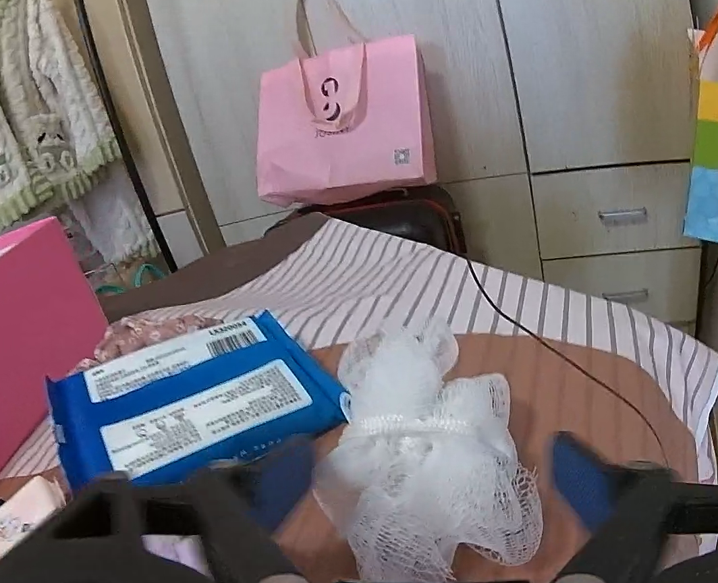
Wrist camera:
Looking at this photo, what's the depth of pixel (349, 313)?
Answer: 30.2 cm
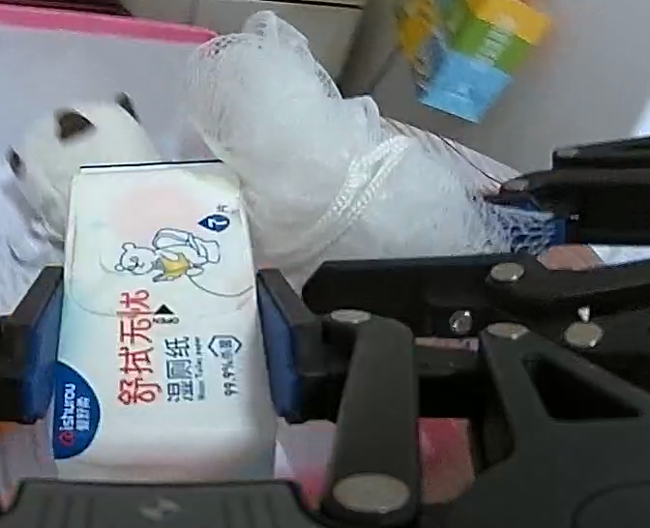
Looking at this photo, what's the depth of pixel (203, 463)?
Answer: 12.3 cm
